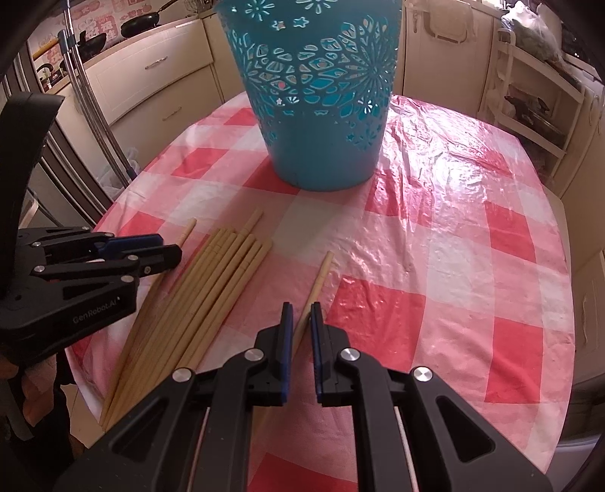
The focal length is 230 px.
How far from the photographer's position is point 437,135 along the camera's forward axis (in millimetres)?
222

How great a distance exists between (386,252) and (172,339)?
0.15m

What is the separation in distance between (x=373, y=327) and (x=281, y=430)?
7.5cm

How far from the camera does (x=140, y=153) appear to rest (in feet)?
2.93

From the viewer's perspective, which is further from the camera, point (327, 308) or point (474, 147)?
point (474, 147)

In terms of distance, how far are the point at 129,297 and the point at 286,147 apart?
140 millimetres

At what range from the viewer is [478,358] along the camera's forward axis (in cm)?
9.7

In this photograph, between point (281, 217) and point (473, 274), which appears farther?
point (281, 217)

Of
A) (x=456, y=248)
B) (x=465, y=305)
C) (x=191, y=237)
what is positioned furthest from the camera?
(x=191, y=237)

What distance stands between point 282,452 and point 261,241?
0.446 feet

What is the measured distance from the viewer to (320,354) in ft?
0.27

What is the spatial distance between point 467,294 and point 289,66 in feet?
0.57

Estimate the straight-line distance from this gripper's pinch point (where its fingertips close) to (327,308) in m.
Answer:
0.01

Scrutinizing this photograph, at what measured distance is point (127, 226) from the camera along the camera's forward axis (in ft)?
0.63

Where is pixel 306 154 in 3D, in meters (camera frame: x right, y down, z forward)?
(0.003, -0.070, 0.156)

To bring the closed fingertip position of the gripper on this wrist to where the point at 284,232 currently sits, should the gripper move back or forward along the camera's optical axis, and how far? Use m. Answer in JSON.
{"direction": "forward", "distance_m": 0.037}

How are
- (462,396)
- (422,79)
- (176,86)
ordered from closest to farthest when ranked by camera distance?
(462,396) → (422,79) → (176,86)

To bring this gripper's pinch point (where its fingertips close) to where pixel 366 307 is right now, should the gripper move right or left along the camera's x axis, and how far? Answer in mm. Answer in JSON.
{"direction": "right", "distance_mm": 36}

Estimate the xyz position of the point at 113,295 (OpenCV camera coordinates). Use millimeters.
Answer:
(-91, 20, 83)

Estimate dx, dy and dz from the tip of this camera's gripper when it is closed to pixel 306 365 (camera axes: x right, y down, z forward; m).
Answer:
(0.001, 0.023, -0.015)

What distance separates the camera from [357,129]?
5.36 inches

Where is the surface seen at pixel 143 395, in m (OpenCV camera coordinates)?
(-0.102, 0.091, 0.103)

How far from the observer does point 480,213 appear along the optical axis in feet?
0.51

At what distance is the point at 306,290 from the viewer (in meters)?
0.14

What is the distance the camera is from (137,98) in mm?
702

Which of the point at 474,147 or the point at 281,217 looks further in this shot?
the point at 474,147

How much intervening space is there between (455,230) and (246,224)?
16.1 centimetres
